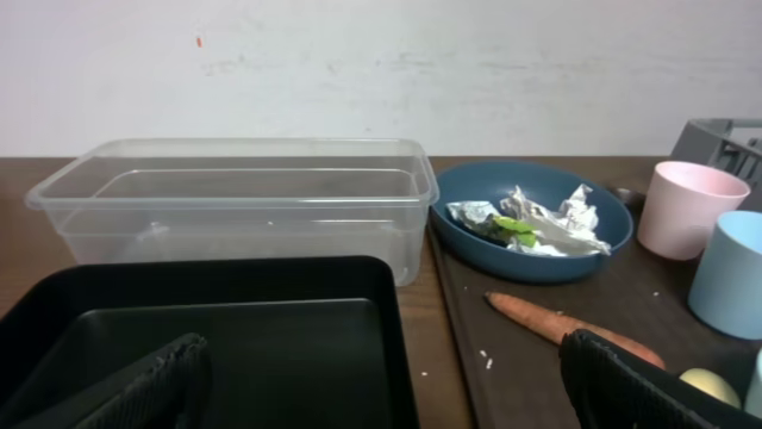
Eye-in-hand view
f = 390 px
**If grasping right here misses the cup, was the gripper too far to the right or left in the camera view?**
left

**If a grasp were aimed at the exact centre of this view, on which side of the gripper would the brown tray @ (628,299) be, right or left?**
right

